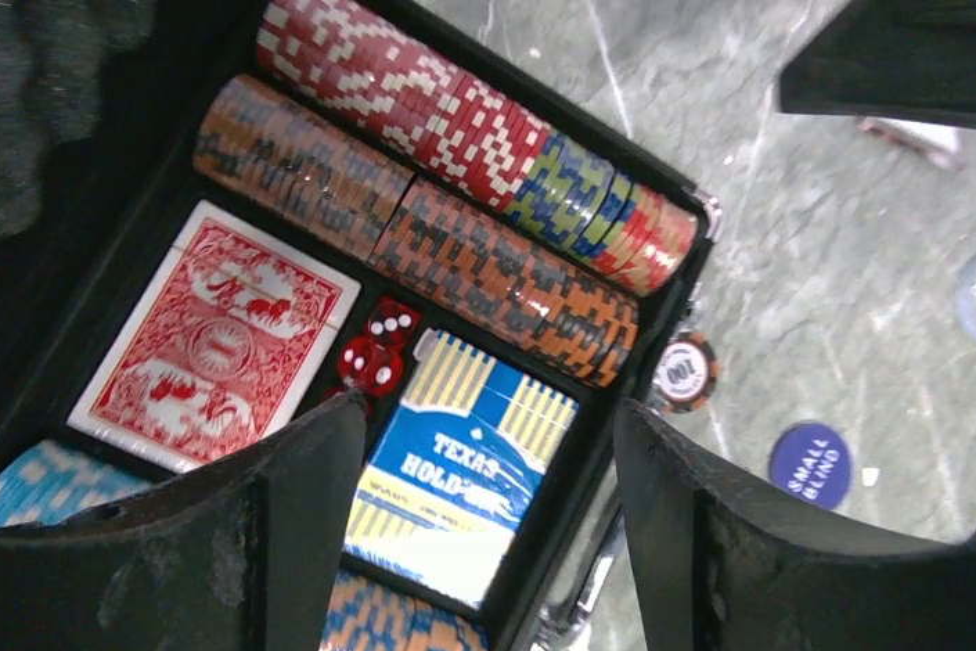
**Question:** If I'm looking through this camera, how far away is the red die at (392, 324) in cm?
**Answer:** Roughly 23 centimetres

**Question:** 4 centimetres wide hole, the red die at (392, 324) pass or not
(yes/no)
**Answer:** Yes

